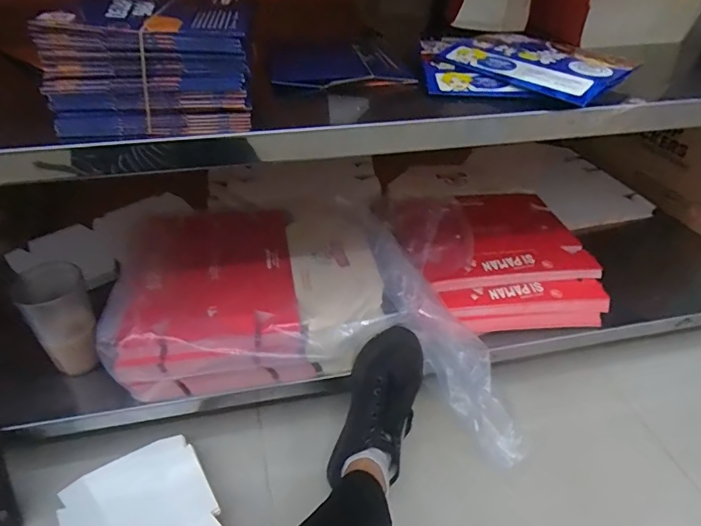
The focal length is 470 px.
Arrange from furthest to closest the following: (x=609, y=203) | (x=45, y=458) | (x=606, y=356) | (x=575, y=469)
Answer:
(x=609, y=203)
(x=606, y=356)
(x=575, y=469)
(x=45, y=458)

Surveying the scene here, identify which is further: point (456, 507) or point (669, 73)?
point (669, 73)

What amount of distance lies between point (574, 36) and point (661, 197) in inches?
22.47

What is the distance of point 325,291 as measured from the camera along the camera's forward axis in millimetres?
688

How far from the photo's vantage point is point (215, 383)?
2.030 feet

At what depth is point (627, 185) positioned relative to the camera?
1132 millimetres

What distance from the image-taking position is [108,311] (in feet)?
2.031

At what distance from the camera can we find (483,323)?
28.59 inches

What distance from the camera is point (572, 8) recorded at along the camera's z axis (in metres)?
0.660

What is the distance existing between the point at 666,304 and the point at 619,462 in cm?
45.8

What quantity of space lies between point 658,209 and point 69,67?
44.88 inches

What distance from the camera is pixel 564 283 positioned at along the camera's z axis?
2.521 ft

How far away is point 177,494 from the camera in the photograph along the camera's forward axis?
24.62 inches

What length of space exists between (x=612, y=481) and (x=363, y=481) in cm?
39.9

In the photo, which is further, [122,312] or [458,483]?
[458,483]

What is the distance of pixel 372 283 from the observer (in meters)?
0.691

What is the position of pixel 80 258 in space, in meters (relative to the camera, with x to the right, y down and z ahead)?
(-0.581, -0.010, 0.979)

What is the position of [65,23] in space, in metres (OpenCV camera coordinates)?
(-0.235, -0.197, 0.376)

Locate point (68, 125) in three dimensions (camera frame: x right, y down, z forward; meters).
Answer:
(-0.248, -0.120, 0.401)

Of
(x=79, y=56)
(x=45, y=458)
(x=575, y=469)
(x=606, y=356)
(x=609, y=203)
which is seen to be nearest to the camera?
(x=79, y=56)

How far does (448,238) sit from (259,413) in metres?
0.417

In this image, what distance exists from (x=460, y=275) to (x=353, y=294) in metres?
0.186
